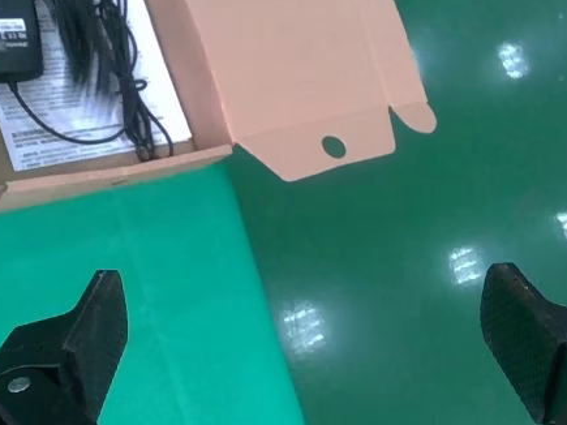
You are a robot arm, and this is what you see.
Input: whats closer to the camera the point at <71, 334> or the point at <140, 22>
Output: point at <71, 334>
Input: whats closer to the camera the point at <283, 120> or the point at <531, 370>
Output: point at <531, 370>
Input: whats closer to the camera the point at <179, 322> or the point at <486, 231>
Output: point at <179, 322>
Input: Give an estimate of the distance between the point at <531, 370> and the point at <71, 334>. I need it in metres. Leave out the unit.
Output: 0.099
